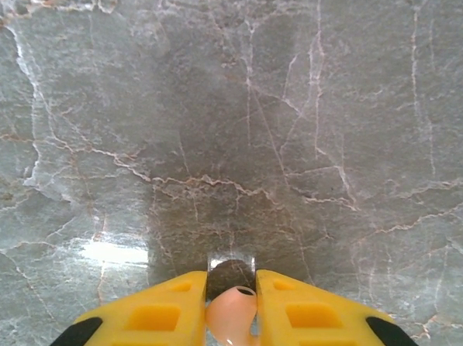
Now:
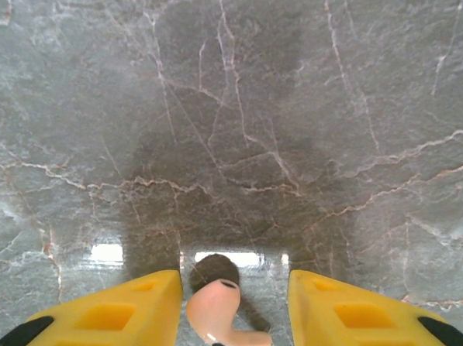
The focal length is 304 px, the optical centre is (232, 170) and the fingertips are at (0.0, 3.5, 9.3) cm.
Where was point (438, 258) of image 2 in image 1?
out of view
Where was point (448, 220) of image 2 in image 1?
out of view
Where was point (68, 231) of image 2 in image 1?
[123, 222]
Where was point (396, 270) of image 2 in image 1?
[430, 290]
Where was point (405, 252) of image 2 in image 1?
[441, 274]
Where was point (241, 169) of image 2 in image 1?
[306, 179]
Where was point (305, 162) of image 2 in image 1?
[366, 179]
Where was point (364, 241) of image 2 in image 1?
[405, 260]
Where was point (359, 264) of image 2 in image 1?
[397, 281]
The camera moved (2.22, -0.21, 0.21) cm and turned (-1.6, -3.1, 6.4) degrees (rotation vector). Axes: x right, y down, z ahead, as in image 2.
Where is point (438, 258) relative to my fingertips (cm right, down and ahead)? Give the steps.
In image 1: out of view, so can't triangulate
Estimated depth ≈ 9.0 cm
Right of the camera ≈ 6.2 cm
Down from the camera ≈ 2.7 cm
From the fingertips = (right, down, depth) − fingertips = (6.2, 2.7, 9.0) − (0.0, 3.5, 9.3) = (6.2, -0.8, -0.3) cm
Between the fingers? no
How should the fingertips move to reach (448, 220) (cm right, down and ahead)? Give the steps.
In image 1: out of view, so can't triangulate
Estimated depth ≈ 8.5 cm
Right of the camera = (x − centre x) × depth / focal length = (448 − 232) × 8.5 / 304 = 6.0 cm
Down from the camera = (y − centre y) × depth / focal length = (220 − 170) × 8.5 / 304 = 1.4 cm
From the fingertips = (right, down, depth) − fingertips = (6.0, 1.4, 8.5) − (0.0, 3.5, 9.3) = (6.0, -2.1, -0.8) cm
Between the fingers? no
